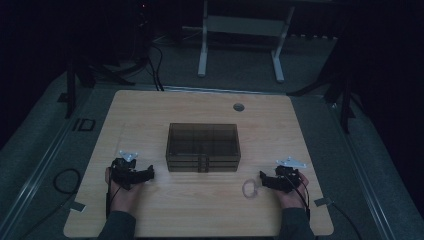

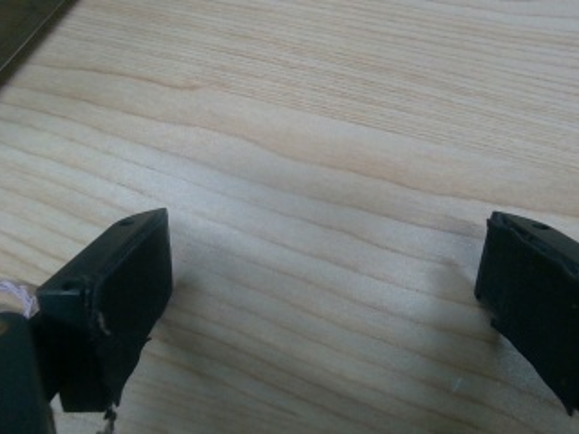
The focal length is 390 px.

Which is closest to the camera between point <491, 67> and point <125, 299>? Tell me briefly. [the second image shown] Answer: Should be point <125, 299>.
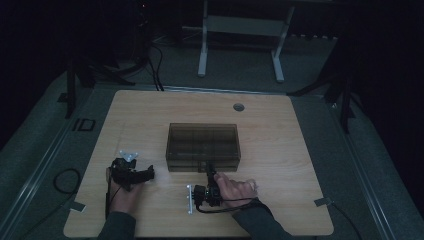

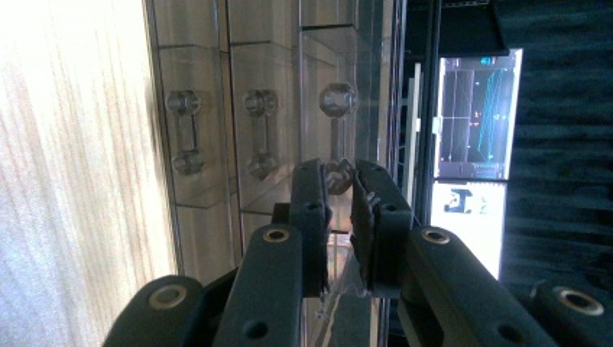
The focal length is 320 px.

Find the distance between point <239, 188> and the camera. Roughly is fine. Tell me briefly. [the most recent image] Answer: Maybe 14 cm.
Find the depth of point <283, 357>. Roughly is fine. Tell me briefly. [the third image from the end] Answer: About 9 cm.
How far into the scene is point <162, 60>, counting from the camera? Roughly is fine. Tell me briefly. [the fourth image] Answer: Estimated at 13 cm.
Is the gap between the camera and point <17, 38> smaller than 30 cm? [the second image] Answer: yes
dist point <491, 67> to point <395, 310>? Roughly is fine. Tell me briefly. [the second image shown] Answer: The distance is about 10 cm.
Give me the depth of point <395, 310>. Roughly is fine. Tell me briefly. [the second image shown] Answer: That's 10 cm.
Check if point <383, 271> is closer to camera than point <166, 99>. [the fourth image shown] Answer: yes
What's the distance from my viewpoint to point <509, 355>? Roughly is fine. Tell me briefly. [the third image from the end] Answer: Close to 10 cm.
